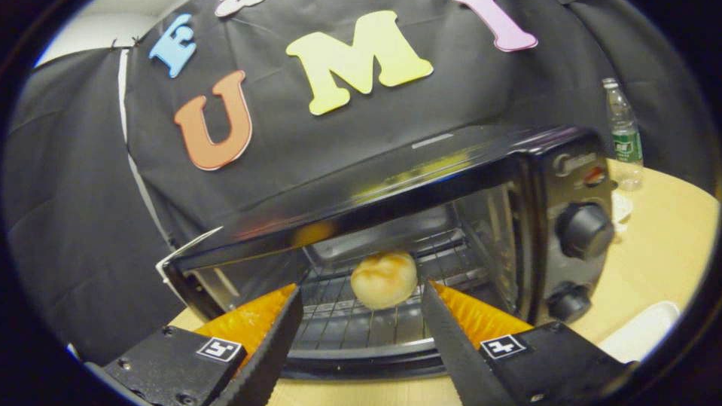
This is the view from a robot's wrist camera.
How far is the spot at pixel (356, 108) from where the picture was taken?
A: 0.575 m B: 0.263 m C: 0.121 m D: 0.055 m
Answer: A: 0.575 m
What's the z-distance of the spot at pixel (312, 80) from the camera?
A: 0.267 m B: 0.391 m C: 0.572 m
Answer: C: 0.572 m
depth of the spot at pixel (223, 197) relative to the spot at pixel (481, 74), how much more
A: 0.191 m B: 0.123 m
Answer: A: 0.191 m
